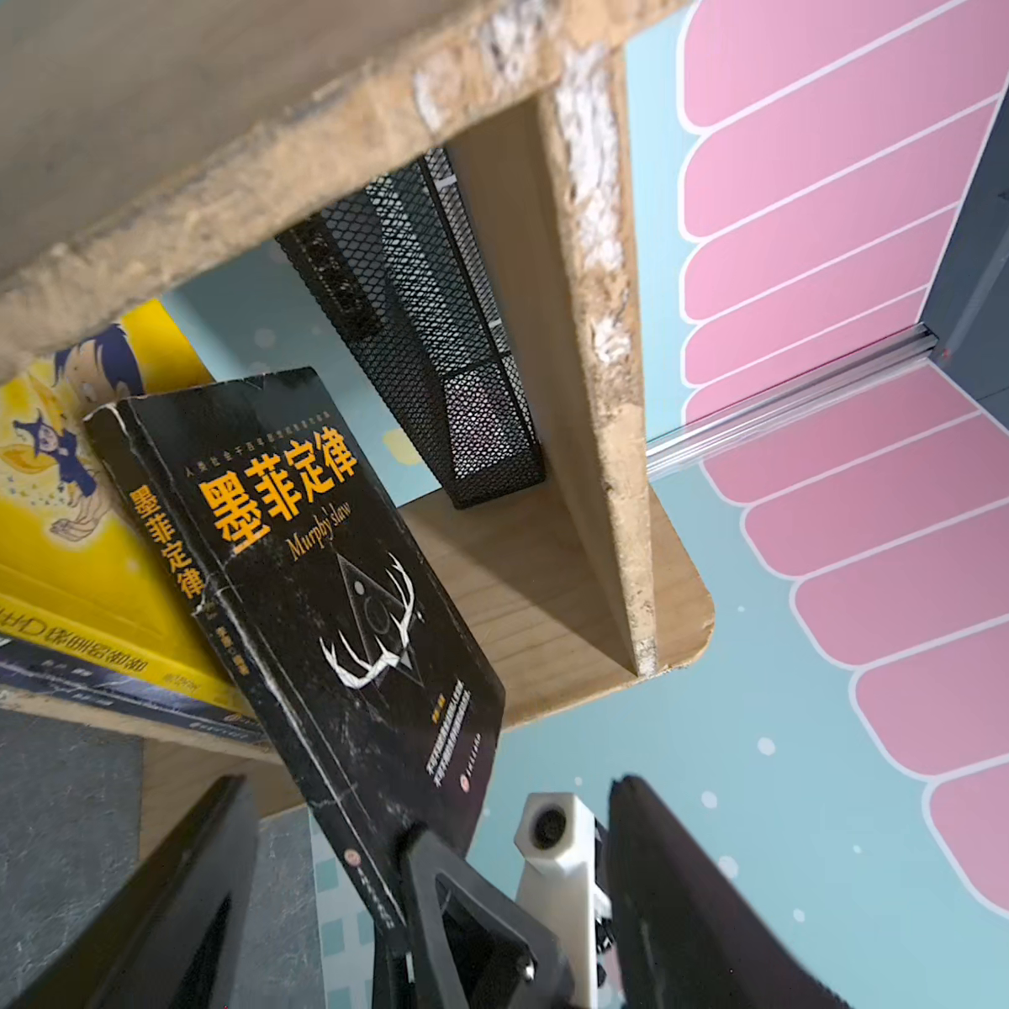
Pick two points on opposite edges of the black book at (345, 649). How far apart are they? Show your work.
True size ≈ 21.1 cm
Edge pixels: (188, 390), (467, 848)
Size in pixels = √((467 − 188)² + (848 − 390)²) = 536 px
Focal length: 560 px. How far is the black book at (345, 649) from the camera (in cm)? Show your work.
Depth = focal length × true size / size in pixels = 560 × 21.1 / 536 = 22.0 cm
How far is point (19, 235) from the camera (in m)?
0.093
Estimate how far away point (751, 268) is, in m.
0.610
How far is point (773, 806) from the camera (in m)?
0.577
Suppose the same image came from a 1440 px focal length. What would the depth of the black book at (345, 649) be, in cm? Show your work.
Depth = focal length × true size / size in pixels = 1440 × 21.1 / 536 = 56.7 cm
